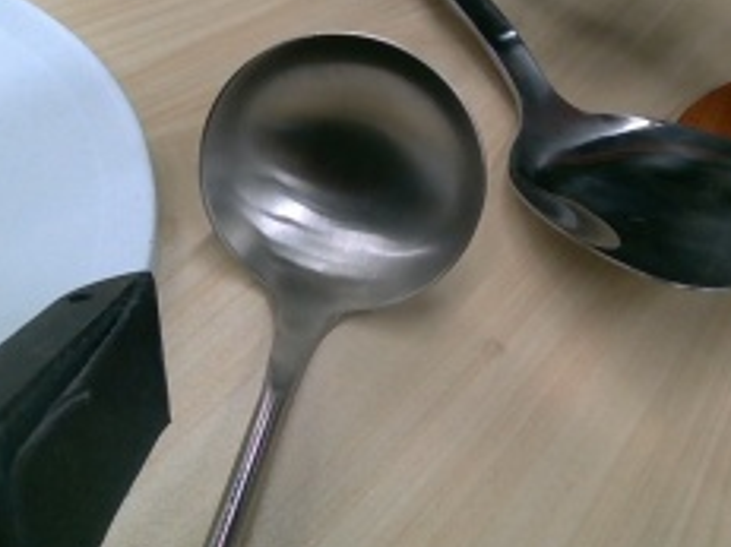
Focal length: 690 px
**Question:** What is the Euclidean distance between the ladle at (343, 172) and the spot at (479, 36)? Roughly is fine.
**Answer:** around 12 cm

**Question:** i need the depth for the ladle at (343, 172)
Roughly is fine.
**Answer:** around 17 cm

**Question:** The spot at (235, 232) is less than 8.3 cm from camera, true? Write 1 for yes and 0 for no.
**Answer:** 0

